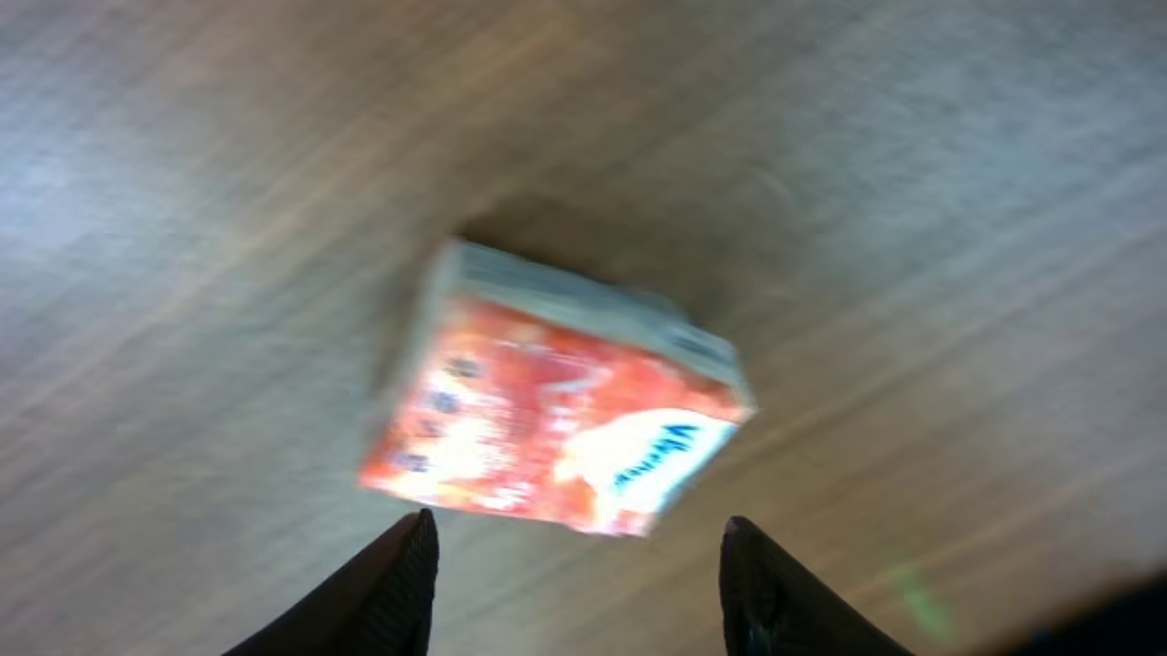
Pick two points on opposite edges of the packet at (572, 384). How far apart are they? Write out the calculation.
Physical span ≈ 5.3 cm
Edge pixels: (534, 518), (601, 285)
Span in the image = √((601 - 534)² + (518 - 285)²) = 242 px
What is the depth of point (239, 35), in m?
0.101
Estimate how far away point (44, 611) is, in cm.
15.9
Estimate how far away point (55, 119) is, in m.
0.102
